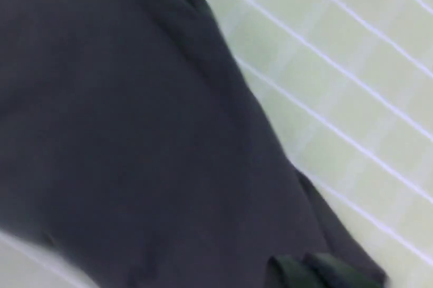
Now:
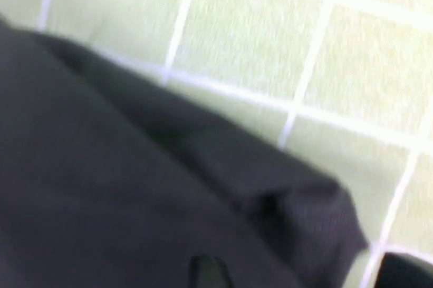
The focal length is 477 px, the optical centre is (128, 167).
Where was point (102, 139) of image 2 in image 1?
[306, 221]
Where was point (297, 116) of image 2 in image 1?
[390, 236]
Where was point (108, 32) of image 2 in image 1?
[323, 175]
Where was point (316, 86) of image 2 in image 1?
[400, 226]
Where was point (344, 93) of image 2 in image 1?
[410, 233]
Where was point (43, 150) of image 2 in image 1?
[278, 217]
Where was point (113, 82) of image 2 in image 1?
[318, 197]
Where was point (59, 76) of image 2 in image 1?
[296, 186]
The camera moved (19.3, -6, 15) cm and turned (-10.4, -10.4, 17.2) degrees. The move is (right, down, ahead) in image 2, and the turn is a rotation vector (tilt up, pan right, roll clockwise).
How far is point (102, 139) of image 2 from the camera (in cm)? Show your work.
Match in image 1: (306, 221)
Lens distortion: small
Without the rotation = (306, 221) rotated by (10.4, 10.4, -17.2) degrees = (409, 62)
Shift in x = 409 - 102 = 307 px
Pixels from centre = 409 - 128 = 281 px
Depth = (focal length · move right - pixels from centre · move ahead) / shift = (477 · 19.3 - 281 · 15) / 307 = (9206.1 - 4215) / 307 = 4991.1 / 307 = 16.3 cm
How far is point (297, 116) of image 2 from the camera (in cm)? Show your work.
Match in image 1: (390, 236)
Lens distortion: small
Without the rotation = (390, 236) rotated by (10.4, 10.4, -17.2) degrees = (514, 48)
Shift in x = 514 - 297 = 217 px
Pixels from centre = 514 - 128 = 386 px
Depth = (focal length · move right - pixels from centre · move ahead) / shift = (477 · 19.3 - 386 · 15) / 217 = (9206.1 - 5790) / 217 = 3416.1 / 217 = 15.7 cm
